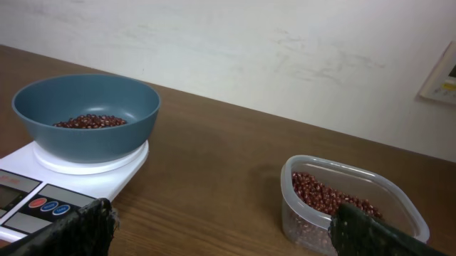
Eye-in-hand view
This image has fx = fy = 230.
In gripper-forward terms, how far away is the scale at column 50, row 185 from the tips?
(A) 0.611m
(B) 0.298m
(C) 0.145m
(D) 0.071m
(C) 0.145m
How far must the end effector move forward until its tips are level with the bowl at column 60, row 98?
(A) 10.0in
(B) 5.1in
(A) 10.0in
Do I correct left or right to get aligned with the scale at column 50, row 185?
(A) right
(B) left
(B) left
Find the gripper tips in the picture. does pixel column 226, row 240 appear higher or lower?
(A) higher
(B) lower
(B) lower
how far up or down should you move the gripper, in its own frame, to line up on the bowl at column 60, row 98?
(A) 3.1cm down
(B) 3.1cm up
(A) 3.1cm down
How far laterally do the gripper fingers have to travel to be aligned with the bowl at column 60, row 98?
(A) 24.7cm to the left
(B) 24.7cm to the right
(A) 24.7cm to the left
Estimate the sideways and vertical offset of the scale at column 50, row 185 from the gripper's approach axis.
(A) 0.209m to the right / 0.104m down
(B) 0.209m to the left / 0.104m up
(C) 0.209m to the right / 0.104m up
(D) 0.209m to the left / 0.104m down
(D) 0.209m to the left / 0.104m down
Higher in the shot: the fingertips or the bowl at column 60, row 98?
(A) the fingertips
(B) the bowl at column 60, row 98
(B) the bowl at column 60, row 98
